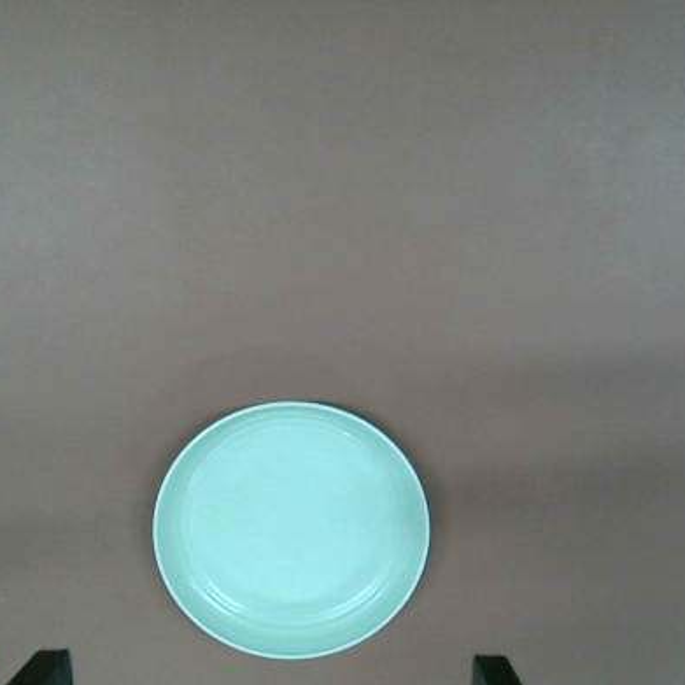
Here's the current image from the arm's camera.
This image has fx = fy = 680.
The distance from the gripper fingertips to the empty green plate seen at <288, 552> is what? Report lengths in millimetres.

Looks like 354 millimetres.

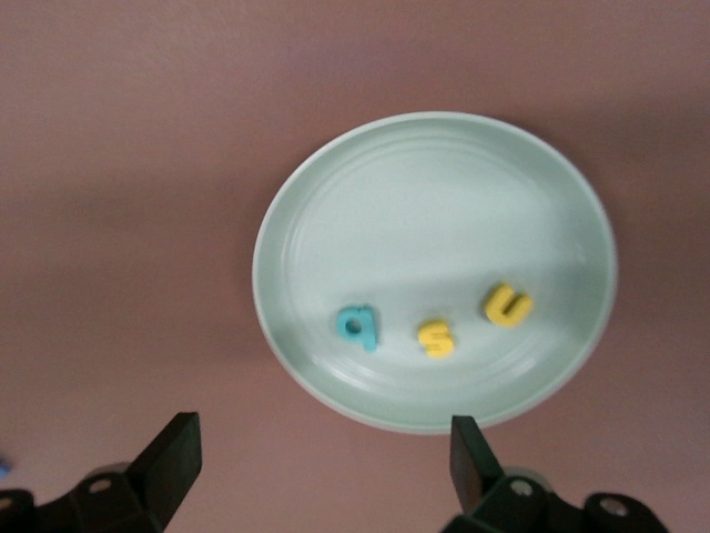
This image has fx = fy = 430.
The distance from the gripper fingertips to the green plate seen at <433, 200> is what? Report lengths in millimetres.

Looks like 134 millimetres.

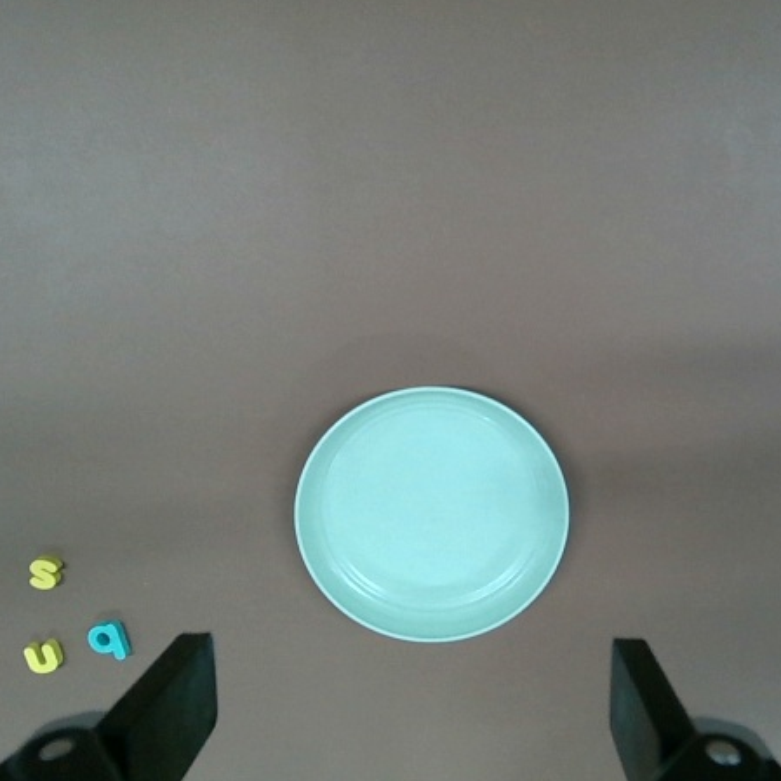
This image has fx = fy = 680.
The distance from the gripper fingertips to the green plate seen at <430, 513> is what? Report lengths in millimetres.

Looks like 348 millimetres.

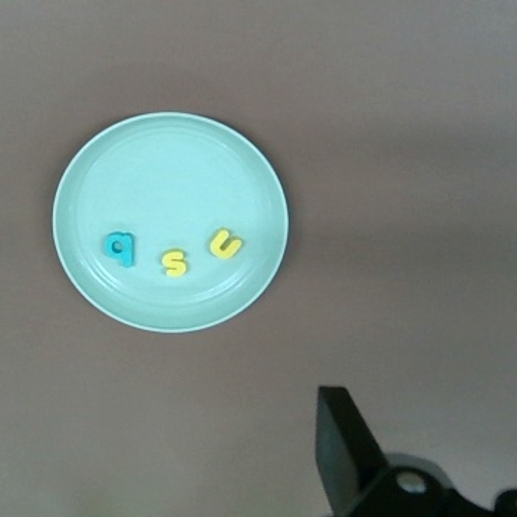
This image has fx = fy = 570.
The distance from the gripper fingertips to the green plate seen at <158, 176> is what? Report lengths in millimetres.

Looks like 336 millimetres.

